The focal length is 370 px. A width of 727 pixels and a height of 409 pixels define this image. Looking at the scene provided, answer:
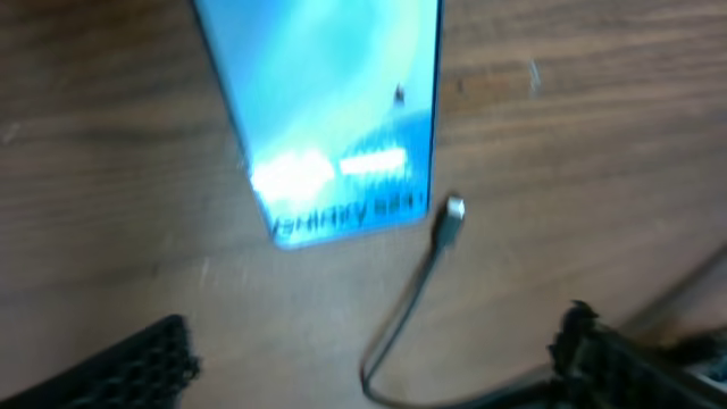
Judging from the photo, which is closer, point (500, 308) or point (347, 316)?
point (347, 316)

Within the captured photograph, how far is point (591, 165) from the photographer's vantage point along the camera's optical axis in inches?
7.65

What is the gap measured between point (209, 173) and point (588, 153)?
182 mm

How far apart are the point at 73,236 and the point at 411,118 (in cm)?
14.5

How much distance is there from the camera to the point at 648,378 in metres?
0.063

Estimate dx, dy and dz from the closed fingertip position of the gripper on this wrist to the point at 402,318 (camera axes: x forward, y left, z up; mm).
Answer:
(152, -27, -42)

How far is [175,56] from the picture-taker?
11.6cm

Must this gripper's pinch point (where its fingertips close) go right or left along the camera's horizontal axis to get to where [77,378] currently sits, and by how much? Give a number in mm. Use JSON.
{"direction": "left", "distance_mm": 49}

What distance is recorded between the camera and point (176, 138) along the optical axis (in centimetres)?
13.3

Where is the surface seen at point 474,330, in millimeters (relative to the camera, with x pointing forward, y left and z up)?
(283, -84, -96)

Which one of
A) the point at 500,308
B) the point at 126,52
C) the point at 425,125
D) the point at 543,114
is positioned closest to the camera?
the point at 126,52

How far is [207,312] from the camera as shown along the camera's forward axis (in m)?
0.199

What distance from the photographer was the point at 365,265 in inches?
8.02

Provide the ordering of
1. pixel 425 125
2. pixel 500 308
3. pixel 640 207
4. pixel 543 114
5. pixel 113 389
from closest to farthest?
pixel 113 389 < pixel 425 125 < pixel 543 114 < pixel 640 207 < pixel 500 308

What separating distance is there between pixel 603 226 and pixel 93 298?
29.0 cm

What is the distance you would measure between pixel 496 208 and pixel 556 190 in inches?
1.36

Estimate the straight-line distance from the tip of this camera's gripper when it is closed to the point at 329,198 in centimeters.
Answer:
7.3

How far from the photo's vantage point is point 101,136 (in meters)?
0.127

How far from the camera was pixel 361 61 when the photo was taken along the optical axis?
0.121m

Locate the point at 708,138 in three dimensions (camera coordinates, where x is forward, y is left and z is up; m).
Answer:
(0.202, -0.190, 0.037)

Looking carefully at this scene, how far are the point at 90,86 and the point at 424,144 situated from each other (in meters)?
0.117

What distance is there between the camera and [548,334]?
1.052 feet

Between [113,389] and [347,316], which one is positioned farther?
[347,316]

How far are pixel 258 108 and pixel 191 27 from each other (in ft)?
0.100

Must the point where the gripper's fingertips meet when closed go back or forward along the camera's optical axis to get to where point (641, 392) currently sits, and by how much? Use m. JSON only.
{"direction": "back", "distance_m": 0.031}

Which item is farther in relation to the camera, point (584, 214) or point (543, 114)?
point (584, 214)

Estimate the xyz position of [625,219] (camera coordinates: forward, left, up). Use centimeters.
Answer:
(23.4, -16.7, -0.9)
